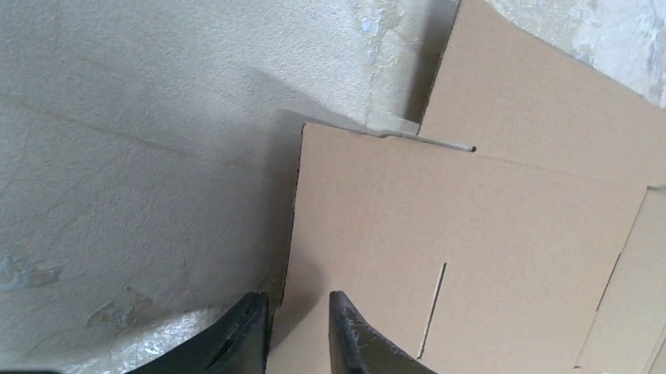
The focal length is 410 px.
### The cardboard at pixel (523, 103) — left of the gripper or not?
No.

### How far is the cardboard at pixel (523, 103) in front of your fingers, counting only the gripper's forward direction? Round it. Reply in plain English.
The along-axis distance from the fingertips to the cardboard at pixel (523, 103) works out to 11 centimetres.

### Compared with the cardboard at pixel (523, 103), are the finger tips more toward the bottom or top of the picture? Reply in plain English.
The finger tips are nearer the bottom of the picture than the cardboard at pixel (523, 103).

